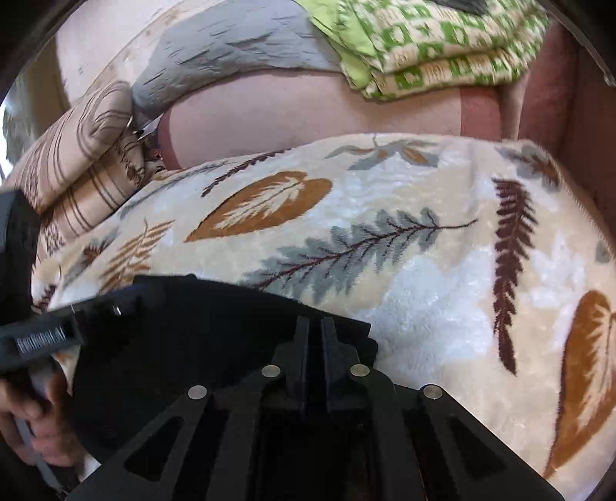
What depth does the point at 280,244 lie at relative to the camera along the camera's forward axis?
0.642 ft

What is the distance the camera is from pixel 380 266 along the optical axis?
0.148 meters

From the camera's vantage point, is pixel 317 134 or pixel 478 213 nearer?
pixel 478 213

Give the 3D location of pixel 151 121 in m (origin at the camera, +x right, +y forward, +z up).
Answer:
(-0.442, 0.441, 0.393)

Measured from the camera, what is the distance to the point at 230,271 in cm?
18.4

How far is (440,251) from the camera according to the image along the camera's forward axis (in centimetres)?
14.6

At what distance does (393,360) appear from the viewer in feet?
0.335

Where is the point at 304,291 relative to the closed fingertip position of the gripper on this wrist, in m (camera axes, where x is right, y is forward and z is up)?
(-0.007, 0.029, 0.019)

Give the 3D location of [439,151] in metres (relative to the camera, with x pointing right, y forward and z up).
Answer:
(0.172, 0.264, 0.156)

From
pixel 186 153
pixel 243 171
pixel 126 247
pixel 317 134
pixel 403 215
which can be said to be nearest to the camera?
pixel 403 215

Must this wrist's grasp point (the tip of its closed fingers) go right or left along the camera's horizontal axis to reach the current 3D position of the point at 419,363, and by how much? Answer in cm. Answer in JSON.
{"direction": "right", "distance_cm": 4.7}

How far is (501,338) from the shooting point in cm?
10.1

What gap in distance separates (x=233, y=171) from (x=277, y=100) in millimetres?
167

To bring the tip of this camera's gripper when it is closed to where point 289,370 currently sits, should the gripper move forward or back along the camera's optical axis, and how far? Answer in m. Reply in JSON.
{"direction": "back", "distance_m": 0.049}

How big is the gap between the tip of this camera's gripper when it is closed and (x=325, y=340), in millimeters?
32

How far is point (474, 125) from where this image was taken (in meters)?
0.290

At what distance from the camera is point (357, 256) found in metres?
0.160

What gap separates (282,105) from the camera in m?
0.357

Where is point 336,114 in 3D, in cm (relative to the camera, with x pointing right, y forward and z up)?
(3.9, 34.6, 25.9)

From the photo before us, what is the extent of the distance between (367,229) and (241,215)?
134mm

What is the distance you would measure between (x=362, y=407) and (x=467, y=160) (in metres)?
0.309

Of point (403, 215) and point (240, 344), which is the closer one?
point (240, 344)

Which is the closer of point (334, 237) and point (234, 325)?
point (234, 325)

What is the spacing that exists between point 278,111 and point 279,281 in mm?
355

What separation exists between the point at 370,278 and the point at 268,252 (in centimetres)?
8.9

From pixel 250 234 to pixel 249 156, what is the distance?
26.3 centimetres

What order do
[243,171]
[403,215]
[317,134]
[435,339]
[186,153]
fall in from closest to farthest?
[435,339], [403,215], [243,171], [317,134], [186,153]
